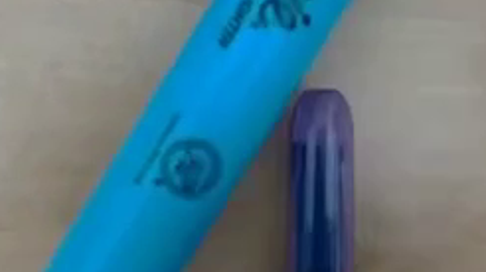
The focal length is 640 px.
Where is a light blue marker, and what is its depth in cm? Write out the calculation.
Position in the image: (212, 113)
Edge pixels: (185, 44), (284, 106)
Span in pixels = √((284 − 185)² + (106 − 44)²) = 117 px
True span ≈ 1.6 cm
Depth = focal length × true span / span in pixels = 640 × 1.6 / 117 = 8.8 cm
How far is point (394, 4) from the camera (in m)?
0.106
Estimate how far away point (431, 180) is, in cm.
11.1
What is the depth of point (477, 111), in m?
0.110
